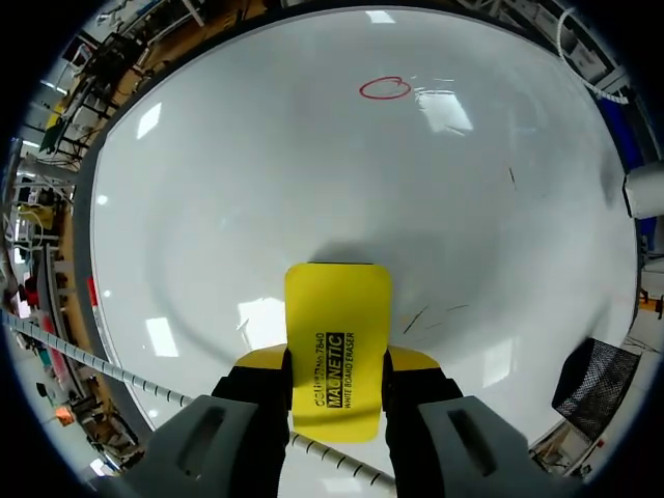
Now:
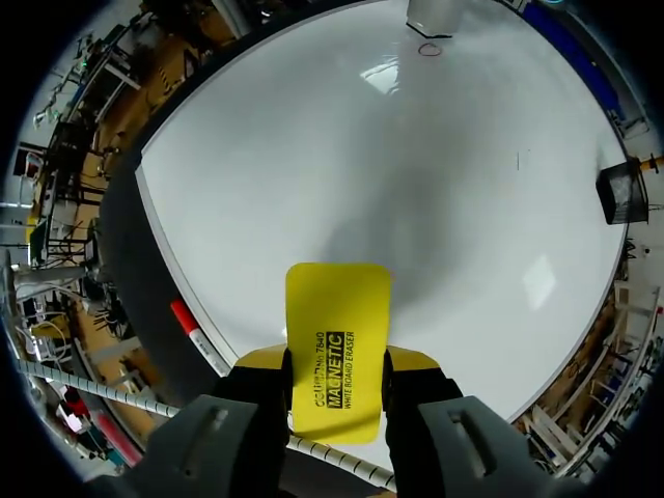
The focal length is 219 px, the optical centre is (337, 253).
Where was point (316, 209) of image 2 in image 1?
[150, 274]
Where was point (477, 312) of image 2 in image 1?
hidden
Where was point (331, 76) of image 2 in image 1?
[218, 118]
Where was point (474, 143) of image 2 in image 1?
hidden
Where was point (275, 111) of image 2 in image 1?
[162, 154]
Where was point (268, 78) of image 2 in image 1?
[181, 104]
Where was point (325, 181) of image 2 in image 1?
[159, 252]
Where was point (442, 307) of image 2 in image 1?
hidden
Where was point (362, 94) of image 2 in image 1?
[225, 156]
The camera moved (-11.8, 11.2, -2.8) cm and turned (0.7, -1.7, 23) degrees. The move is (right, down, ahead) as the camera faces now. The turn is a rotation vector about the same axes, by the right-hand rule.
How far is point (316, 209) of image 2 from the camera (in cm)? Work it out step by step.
Match in image 1: (150, 274)
Lens distortion: too large to triangulate
Depth ≈ 16.5 cm
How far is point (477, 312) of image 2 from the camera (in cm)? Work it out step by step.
Match in image 1: hidden, so can't triangulate
Depth ≈ 15.4 cm
